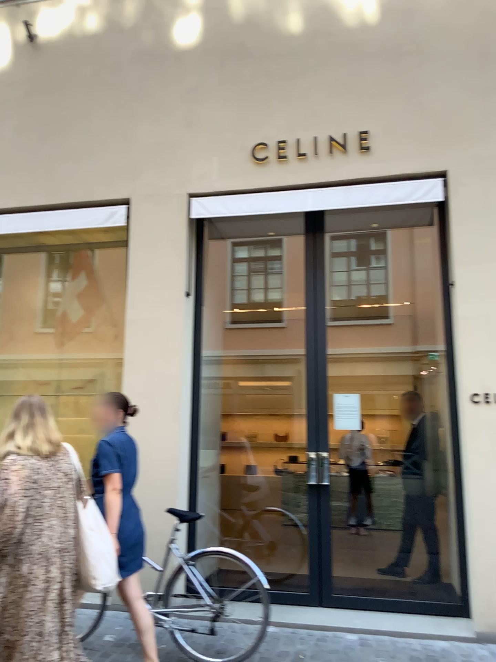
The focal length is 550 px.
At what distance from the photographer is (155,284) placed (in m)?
4.86

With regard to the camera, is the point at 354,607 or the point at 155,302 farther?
the point at 155,302

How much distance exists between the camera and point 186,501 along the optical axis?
451cm

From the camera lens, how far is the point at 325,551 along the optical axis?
175 inches

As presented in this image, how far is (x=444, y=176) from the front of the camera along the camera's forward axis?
4.52m

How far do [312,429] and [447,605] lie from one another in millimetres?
1627

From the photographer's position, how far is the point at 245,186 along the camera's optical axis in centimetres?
488

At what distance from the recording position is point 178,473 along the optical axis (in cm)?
459

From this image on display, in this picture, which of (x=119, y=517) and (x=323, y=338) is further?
(x=323, y=338)

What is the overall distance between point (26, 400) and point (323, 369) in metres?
2.67

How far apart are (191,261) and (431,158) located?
2.26 metres

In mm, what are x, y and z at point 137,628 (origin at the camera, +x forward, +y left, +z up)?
(3188, 650, -1733)

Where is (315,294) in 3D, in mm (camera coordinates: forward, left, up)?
(4797, -577, 299)

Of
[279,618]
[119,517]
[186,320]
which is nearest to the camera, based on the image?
[119,517]

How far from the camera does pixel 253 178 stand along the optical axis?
195 inches

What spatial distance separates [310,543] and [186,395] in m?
1.57

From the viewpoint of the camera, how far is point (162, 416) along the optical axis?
4.62m

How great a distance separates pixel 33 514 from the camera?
8.07 feet

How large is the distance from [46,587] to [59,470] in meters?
0.50

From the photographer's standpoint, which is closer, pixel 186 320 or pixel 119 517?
pixel 119 517

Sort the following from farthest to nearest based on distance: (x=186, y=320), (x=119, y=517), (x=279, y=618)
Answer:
(x=186, y=320) > (x=279, y=618) > (x=119, y=517)

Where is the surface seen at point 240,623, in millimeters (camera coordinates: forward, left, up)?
(4059, 65, -2168)

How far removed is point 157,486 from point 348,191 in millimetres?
2930
